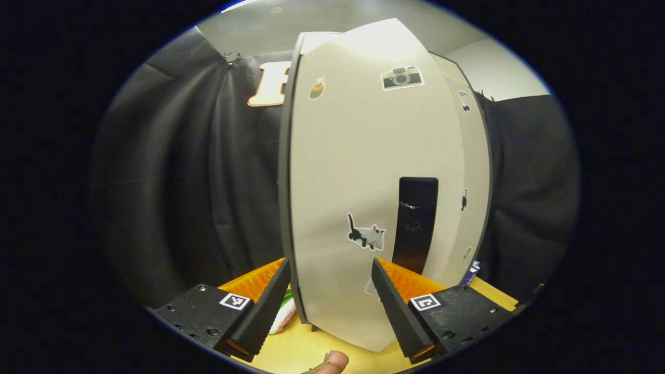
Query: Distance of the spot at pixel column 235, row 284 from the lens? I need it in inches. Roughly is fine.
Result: Around 3 inches
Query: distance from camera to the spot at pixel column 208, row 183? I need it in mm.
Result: Around 530 millimetres
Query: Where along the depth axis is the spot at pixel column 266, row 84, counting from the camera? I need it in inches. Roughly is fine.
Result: Around 21 inches
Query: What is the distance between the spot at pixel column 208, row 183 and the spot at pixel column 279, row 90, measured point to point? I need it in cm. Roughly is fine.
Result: Around 53 centimetres
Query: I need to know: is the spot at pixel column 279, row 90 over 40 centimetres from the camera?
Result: Yes
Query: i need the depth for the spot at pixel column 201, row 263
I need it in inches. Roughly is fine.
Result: Around 15 inches
